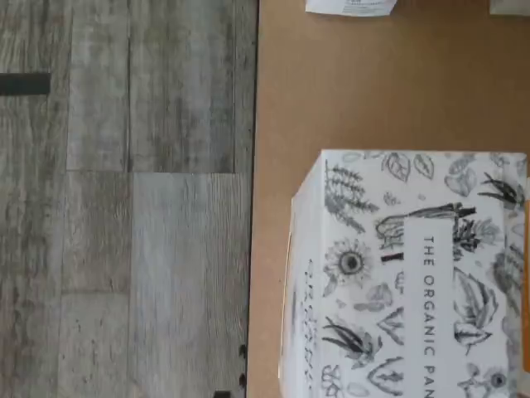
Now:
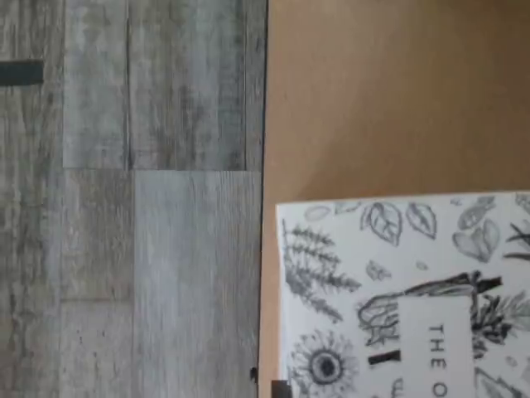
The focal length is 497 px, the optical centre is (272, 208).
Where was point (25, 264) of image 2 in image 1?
[28, 258]
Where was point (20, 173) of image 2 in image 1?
[26, 174]
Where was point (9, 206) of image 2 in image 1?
[15, 206]
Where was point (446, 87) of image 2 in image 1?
[409, 99]
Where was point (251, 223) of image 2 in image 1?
[239, 221]
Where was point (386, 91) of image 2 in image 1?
[358, 101]
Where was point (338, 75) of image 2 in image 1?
[317, 87]
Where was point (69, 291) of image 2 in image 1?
[70, 283]
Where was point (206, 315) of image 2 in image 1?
[197, 304]
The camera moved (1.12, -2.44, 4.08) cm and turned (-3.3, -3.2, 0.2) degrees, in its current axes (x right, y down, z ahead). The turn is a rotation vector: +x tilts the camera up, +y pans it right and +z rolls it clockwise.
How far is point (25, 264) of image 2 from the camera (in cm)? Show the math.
In image 1: (28, 258)
Lens distortion: small
Without the rotation = (28, 258) rotated by (3.3, 3.2, -0.2) degrees = (63, 229)
Shift in x = 63 - 25 = 38 px
Pixels from centre = 63 - 272 = -209 px
Depth = (focal length * move right - pixels from centre * move ahead) / shift = (497 * 1.12 - (-209) * 4.08) / 38 = (556.64 - (-852.72)) / 38 = 1409.36 / 38 = 37.1 cm
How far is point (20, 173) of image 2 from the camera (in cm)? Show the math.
In image 1: (26, 174)
Lens distortion: small
Without the rotation = (26, 174) rotated by (3.3, 3.2, -0.2) degrees = (58, 147)
Shift in x = 58 - 20 = 38 px
Pixels from centre = 58 - 272 = -214 px
Depth = (focal length * move right - pixels from centre * move ahead) / shift = (497 * 1.12 - (-214) * 4.08) / 38 = (556.64 - (-873.12)) / 38 = 1429.76 / 38 = 37.6 cm
